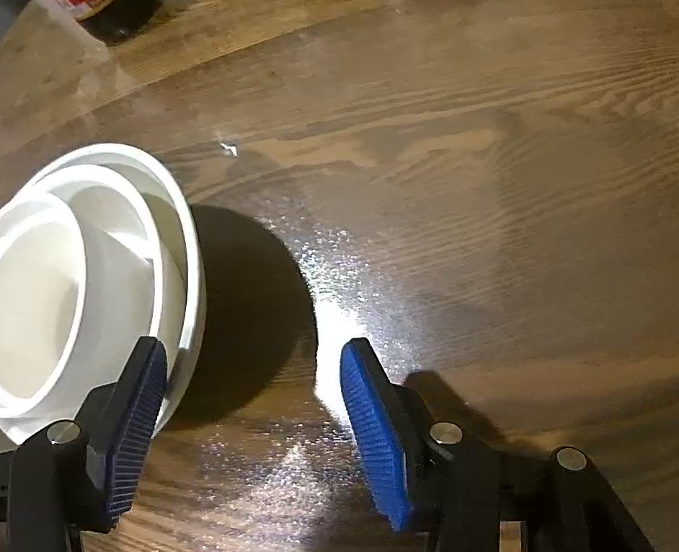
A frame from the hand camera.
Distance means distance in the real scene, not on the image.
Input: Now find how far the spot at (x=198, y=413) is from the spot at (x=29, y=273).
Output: 91 millimeters
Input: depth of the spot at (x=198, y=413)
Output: 175 millimeters
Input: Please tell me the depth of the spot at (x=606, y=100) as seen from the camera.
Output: 165 millimeters
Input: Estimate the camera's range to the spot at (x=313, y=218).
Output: 188 millimeters
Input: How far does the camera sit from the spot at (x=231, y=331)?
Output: 182 millimeters
